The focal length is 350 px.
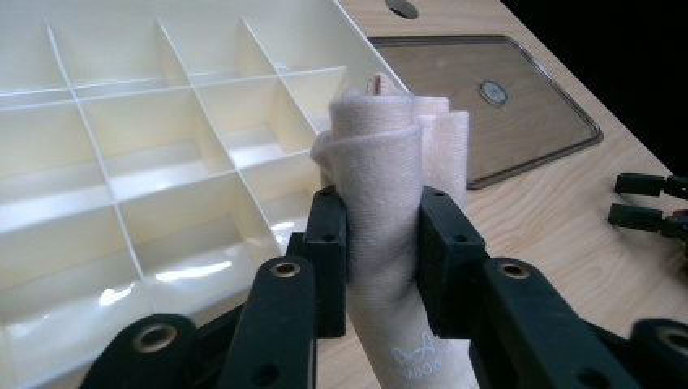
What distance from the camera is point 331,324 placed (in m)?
0.08

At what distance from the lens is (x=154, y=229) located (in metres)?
0.19

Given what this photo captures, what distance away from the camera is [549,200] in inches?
13.74

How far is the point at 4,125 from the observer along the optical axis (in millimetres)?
165

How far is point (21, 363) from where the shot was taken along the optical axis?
5.99 inches

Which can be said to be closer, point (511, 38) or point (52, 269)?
point (52, 269)

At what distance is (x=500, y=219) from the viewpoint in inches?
12.22

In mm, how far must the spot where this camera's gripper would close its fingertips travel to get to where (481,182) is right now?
242

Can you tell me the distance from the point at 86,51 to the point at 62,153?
7.1 centimetres

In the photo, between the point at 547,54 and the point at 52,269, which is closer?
the point at 52,269

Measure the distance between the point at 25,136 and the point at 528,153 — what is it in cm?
41.4

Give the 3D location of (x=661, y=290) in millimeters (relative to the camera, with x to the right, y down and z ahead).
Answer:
(304, 92, 335)

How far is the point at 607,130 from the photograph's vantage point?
478mm

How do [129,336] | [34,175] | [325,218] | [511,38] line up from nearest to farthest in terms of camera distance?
[129,336] → [325,218] → [34,175] → [511,38]

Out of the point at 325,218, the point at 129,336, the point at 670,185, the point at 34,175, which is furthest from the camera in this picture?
the point at 670,185

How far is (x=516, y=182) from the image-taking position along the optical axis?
0.35 meters

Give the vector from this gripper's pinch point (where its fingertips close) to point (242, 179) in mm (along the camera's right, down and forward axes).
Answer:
(-62, -16, 68)

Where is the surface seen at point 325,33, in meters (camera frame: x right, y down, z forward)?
(-0.015, -0.126, 0.273)

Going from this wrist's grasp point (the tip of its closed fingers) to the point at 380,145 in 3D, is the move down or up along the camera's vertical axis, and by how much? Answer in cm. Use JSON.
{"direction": "up", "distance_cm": 1.9}

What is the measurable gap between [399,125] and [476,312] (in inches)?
1.81

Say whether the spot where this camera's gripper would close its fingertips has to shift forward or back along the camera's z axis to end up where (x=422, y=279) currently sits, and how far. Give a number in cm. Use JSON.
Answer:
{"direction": "back", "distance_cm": 2.4}

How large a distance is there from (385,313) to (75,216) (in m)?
0.14

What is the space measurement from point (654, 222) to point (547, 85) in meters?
0.24

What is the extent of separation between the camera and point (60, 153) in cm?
19.3

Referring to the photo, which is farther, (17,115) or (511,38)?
(511,38)

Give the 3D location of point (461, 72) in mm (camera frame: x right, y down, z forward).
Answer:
(141, -148, 422)

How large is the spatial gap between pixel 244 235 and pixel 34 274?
99 millimetres
